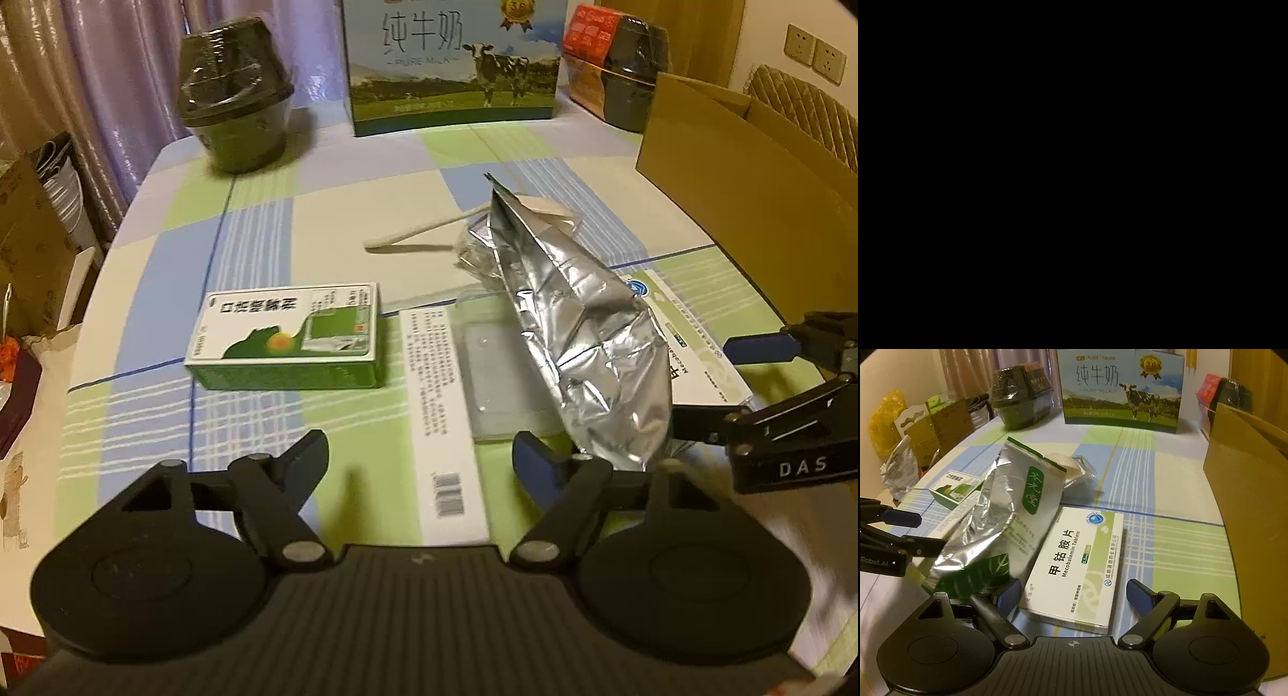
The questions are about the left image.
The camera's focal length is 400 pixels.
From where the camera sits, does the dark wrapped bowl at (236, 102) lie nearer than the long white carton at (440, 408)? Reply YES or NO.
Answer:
NO
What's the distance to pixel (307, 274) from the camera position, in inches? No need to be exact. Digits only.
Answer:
11
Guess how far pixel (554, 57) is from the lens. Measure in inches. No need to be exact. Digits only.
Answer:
16
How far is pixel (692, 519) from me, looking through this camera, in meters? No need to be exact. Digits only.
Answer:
0.06
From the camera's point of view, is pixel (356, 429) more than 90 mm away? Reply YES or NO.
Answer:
YES
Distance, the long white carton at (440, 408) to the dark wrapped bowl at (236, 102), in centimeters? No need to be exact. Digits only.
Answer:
34
